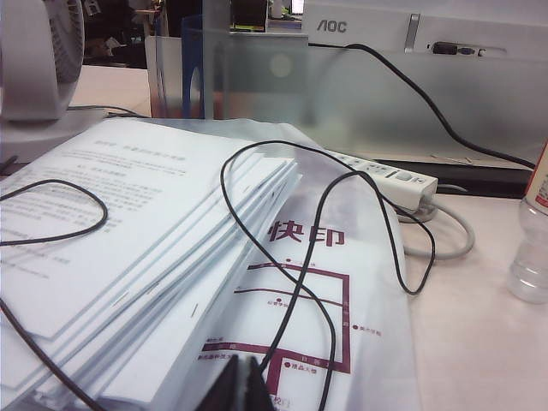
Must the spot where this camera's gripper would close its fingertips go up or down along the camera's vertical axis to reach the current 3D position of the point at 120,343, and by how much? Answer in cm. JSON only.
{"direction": "down", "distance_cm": 3.3}

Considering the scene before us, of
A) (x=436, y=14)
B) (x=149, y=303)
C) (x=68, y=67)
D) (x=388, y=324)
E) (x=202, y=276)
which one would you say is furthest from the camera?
(x=436, y=14)

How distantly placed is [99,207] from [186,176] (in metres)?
0.080

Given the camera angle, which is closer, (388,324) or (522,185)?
(388,324)

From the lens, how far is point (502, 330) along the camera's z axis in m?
0.321

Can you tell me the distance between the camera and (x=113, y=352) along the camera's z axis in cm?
19.8

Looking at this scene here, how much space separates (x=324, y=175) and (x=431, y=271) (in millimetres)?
156

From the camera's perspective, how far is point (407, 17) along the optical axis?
73.7cm

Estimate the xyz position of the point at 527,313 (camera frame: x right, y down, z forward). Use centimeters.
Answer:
(21.4, 9.4, 34.0)

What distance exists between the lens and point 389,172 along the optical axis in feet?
1.604

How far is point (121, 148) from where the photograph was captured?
0.403 meters

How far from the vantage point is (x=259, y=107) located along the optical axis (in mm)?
648

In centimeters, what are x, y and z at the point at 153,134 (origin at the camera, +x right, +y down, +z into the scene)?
(-14.6, -8.3, 44.4)

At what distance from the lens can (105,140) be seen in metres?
0.420

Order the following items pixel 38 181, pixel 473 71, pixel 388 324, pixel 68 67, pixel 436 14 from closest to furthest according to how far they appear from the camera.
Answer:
pixel 388 324 → pixel 38 181 → pixel 68 67 → pixel 473 71 → pixel 436 14

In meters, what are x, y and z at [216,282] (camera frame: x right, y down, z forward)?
(-0.043, 0.050, 0.258)

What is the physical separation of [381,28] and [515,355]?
65.3cm

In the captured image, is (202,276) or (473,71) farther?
(473,71)

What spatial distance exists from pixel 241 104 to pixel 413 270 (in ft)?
1.317

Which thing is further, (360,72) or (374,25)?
(374,25)

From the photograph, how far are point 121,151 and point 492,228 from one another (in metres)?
0.430

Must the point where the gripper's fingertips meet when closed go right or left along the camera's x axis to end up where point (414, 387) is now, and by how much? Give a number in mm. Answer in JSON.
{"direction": "right", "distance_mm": 99}

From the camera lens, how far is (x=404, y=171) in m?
0.493

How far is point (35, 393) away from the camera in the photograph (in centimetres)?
17.7

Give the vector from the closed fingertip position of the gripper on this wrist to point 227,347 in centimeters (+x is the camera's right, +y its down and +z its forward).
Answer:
(-2.6, 5.4, 15.8)

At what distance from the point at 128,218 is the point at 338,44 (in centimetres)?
65.4

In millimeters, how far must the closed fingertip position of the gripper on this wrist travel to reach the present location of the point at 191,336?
138
